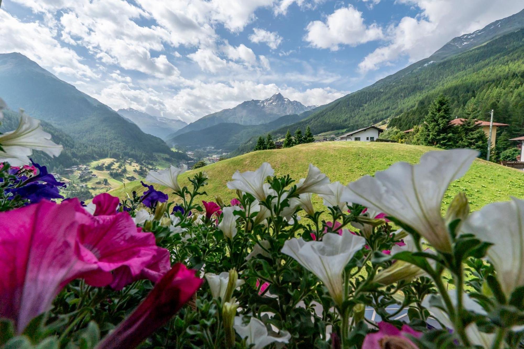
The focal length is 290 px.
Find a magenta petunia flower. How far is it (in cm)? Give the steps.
Position in the image: (154, 308)
Edges: (98, 348), (195, 270)
Size in pixels = sqrt((195 - 98)^2 + (348 - 270)^2) = 124 px
Actual size ≈ 7.2 cm
Depth = focal length * actual size / size in pixels = 290 * 7.2 / 124 = 16.8 cm
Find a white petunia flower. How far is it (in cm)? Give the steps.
Position in the image: (415, 192)
Edges: (348, 200), (475, 157)
Size in pixels = sqrt((475 - 348)^2 + (200 - 157)^2) = 134 px
Actual size ≈ 7.8 cm
Depth = focal length * actual size / size in pixels = 290 * 7.8 / 134 = 16.9 cm
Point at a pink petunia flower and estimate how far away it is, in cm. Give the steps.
Position in the image: (116, 248)
Edges: (77, 231), (166, 270)
Size in pixels = sqrt((166 - 77)^2 + (270 - 231)^2) = 97 px
Actual size ≈ 5.7 cm
Depth = focal length * actual size / size in pixels = 290 * 5.7 / 97 = 17.0 cm
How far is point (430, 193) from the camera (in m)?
0.170
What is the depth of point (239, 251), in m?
0.193
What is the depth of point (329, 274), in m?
0.175
